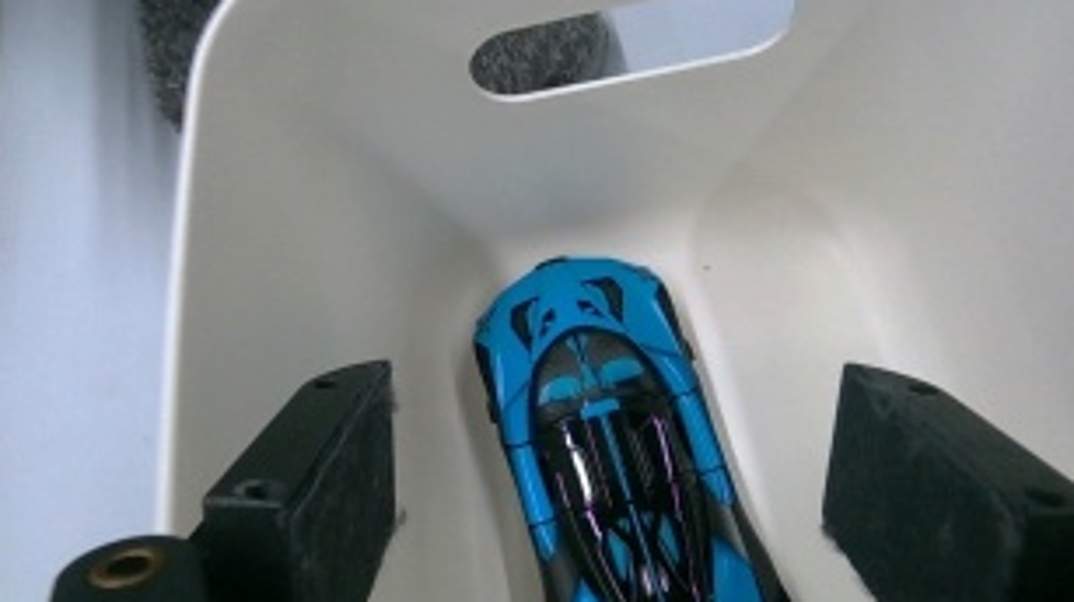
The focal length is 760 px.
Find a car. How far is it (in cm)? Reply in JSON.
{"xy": [620, 463], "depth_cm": 22.0}
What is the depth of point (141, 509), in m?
0.274
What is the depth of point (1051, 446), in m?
0.204
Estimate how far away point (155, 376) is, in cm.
29.3
